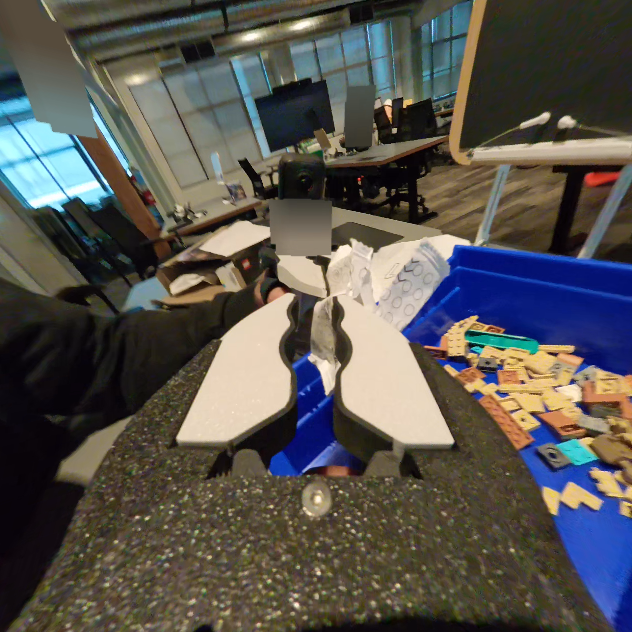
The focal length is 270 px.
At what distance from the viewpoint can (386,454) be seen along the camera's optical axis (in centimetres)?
6.0

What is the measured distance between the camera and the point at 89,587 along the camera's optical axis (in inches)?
1.55

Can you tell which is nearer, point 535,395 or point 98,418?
point 535,395

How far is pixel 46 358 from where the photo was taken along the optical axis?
11.82 inches

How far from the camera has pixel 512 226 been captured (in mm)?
2152

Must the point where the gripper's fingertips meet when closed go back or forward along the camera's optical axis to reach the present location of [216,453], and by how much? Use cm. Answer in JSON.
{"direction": "back", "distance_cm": 8.3}

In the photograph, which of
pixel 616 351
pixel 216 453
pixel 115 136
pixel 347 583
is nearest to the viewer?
pixel 347 583

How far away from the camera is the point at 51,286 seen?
3.02 meters

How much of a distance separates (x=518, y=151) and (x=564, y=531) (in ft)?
1.26

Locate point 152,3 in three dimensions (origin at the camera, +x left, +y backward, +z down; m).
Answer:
(2.031, -3.302, -3.896)

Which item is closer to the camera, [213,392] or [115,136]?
[213,392]

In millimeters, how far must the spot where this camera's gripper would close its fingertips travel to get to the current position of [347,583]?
115

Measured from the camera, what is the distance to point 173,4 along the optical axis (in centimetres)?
342.4

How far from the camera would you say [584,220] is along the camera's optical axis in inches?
75.78

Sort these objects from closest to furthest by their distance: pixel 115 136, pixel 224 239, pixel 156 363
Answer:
pixel 156 363 → pixel 224 239 → pixel 115 136

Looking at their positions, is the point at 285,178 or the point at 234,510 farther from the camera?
the point at 285,178

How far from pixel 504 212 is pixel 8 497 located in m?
3.14

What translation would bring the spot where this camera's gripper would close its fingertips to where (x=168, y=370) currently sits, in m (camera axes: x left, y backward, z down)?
(0.189, -0.196, 0.080)

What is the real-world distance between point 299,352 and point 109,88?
722.5 centimetres

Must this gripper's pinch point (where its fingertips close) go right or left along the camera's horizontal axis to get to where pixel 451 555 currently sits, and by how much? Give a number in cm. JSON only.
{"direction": "right", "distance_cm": 2.2}

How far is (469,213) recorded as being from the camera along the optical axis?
8.544 feet

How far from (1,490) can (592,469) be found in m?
0.52

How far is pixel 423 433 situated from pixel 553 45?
458mm

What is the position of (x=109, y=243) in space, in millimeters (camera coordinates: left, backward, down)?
(3359, -4319, -1177)

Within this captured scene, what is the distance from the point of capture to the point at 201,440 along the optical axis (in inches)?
2.48

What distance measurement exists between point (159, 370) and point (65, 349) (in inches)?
4.02

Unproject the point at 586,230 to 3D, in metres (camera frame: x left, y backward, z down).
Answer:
(-1.846, -1.812, -0.584)
